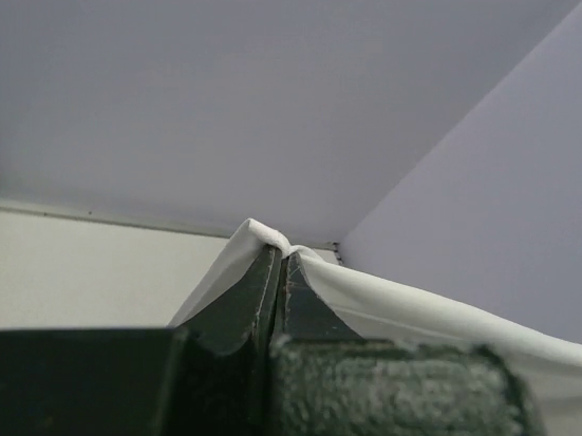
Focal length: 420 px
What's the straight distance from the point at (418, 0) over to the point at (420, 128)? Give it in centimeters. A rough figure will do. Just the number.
32
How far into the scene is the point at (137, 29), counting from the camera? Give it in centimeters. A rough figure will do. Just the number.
57
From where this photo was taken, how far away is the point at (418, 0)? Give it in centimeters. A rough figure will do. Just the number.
67
